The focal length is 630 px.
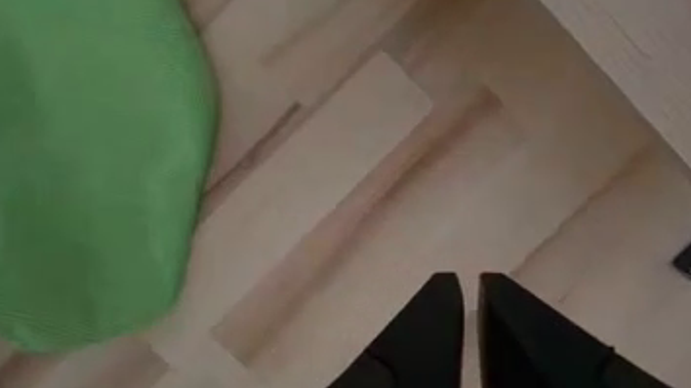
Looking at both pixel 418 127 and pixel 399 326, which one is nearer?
pixel 399 326

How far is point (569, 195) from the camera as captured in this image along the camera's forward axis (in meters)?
0.327

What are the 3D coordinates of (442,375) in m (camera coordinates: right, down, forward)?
(0.011, 0.020, 0.069)

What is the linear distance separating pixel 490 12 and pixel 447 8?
22mm

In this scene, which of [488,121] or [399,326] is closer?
[399,326]

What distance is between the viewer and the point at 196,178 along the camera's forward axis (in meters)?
0.336

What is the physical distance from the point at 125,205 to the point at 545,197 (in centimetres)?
21.9

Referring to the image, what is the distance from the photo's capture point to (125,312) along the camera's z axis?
33.8 centimetres

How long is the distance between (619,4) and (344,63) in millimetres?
173

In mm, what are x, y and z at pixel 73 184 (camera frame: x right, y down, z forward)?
(-137, -5, 338)

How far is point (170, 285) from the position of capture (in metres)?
0.342

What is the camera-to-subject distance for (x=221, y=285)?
0.349m

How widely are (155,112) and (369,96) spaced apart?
10.9 centimetres

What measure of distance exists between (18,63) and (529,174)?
0.267m

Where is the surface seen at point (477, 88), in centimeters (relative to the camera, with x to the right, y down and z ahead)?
(6.9, -5.5, 32.6)

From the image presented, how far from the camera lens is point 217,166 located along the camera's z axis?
13.49 inches

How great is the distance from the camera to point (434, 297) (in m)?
0.093

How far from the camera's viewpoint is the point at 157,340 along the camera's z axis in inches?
14.00

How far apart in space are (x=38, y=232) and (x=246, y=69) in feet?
0.422

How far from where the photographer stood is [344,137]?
335 millimetres
